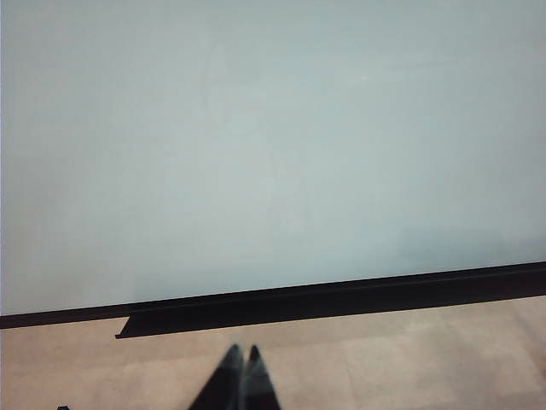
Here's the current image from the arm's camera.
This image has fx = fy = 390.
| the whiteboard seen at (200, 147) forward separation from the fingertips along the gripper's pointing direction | 39.4 centimetres |
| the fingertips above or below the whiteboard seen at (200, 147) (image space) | below |
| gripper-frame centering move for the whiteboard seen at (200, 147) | 9.5 centimetres to the left; 9.1 centimetres down |
